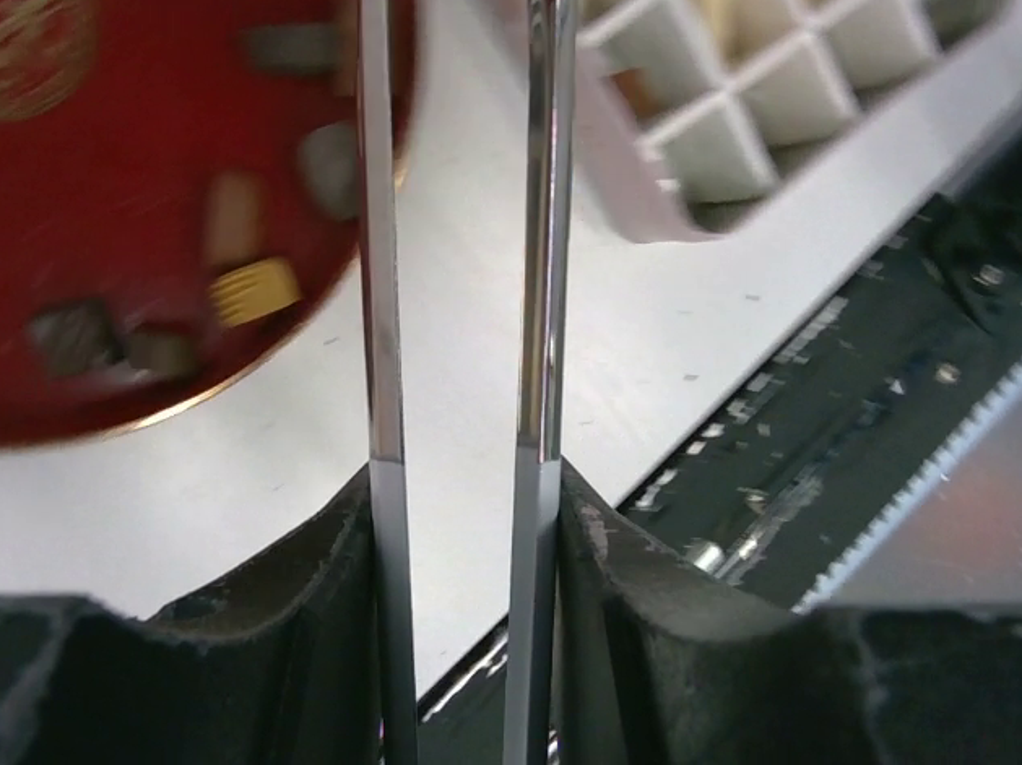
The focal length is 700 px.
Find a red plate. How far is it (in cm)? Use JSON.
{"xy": [28, 213], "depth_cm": 25.5}
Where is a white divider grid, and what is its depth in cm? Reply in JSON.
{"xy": [766, 62], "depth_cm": 26.6}
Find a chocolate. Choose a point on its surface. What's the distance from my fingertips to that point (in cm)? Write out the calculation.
Where the fingertips would meet: pixel (468, 465), depth ≈ 14.9 cm
Chocolate: pixel (72, 327), depth ≈ 25.1 cm
Forward = object depth - fingertip depth = 25.1 - 14.9 = 10.2 cm
Right of the fingertips ≈ -14.4 cm
Down from the fingertips ≈ -3.7 cm
Total distance = √(forward² + right² + down²) = √(10.2² + (-14.4)² + (-3.7)²) = 18.0 cm
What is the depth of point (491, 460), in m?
0.320
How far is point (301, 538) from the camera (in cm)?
9.6
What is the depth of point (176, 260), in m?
0.269
